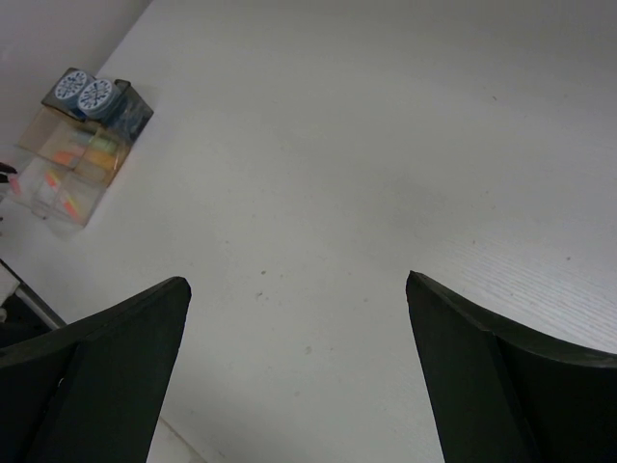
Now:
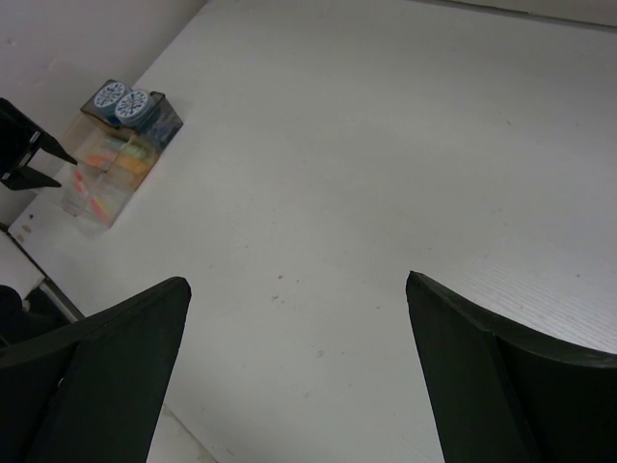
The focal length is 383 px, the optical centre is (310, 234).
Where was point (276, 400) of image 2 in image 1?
[266, 400]
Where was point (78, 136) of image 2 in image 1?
[42, 132]
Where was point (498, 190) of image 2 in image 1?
[485, 171]
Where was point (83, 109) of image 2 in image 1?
[44, 102]
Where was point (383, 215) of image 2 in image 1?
[367, 203]
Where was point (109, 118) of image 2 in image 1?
[73, 110]
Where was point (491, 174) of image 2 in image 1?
[477, 154]
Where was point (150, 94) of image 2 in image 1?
[115, 82]
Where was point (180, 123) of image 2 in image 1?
[150, 112]
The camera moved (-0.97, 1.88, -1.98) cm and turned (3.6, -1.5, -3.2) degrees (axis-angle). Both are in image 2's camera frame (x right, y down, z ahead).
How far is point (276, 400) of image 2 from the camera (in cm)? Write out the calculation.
In image 1: (266, 400)
Lens distortion: small
With the camera's turn undone = (266, 400) rotated by (-3.6, 1.5, 3.2) degrees = (265, 426)
Disparity in y = 426 − 400 = 26 px
Pixels from centre = 426 − 234 = 192 px
Depth = (focal length × move down − pixels from centre × move ahead) ÷ disparity = (383 × 1.88 − 192 × (-1.98)) ÷ 26 = (720.04 − (-380.16)) ÷ 26 = 1100.2 ÷ 26 = 42.3 cm
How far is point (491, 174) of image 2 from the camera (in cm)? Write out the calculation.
In image 1: (477, 154)
Lens distortion: small
With the camera's turn undone = (477, 154) rotated by (-3.6, 1.5, 3.2) degrees = (491, 188)
Disparity in y = 188 − 174 = 14 px
Pixels from centre = 188 − 234 = -46 px
Depth = (focal length × move down − pixels from centre × move ahead) ÷ disparity = (383 × 1.88 − (-46) × (-1.98)) ÷ 14 = (720.04 − 91.08) ÷ 14 = 628.96 ÷ 14 = 44.9 cm
